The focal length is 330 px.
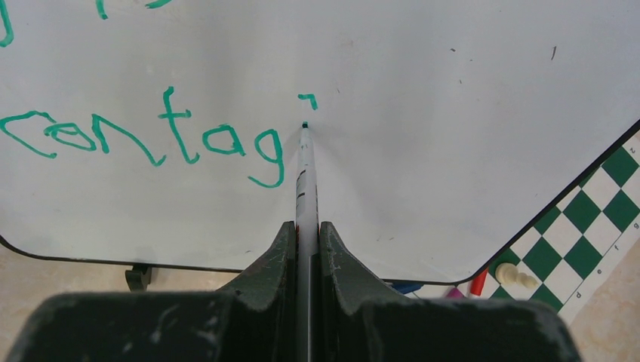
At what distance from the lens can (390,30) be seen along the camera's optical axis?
0.144m

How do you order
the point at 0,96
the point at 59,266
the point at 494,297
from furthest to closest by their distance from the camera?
the point at 494,297 > the point at 59,266 > the point at 0,96

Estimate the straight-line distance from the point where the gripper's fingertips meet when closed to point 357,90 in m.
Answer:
0.074

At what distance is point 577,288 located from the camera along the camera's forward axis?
36.9cm

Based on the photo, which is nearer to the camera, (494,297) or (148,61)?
(148,61)

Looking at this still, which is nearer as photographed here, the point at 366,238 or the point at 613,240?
the point at 366,238

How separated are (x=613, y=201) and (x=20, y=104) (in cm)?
54.7

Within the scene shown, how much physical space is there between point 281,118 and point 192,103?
0.047 metres

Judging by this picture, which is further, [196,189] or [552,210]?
[552,210]

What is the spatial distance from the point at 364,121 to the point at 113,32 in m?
0.126

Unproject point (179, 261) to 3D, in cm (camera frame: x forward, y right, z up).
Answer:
(29.1, -12.6, -7.0)

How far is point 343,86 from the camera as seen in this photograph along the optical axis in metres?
0.164

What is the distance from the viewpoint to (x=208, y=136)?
0.187 meters

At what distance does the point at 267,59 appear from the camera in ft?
0.504

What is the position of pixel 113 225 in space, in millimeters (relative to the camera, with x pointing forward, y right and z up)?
(251, -161, -33)

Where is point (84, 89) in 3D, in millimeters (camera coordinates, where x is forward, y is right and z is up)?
(164, -119, 48)

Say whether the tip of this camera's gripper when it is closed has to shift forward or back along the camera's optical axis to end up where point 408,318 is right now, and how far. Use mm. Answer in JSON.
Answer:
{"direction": "back", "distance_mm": 117}

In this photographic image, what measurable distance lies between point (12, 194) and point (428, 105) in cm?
27.8

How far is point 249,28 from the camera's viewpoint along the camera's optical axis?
143 millimetres

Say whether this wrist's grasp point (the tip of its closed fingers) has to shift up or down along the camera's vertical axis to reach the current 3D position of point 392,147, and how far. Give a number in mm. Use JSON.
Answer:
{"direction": "up", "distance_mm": 42}

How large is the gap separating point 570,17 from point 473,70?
4.2cm

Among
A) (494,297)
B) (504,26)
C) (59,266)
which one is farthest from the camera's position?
(494,297)

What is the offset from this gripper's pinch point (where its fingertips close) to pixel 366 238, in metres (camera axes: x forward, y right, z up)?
(0.118, 0.042, -0.025)

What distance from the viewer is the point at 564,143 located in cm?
19.3

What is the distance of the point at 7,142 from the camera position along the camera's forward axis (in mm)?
188

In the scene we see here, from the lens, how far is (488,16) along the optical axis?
140 mm

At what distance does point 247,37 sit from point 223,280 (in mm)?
246
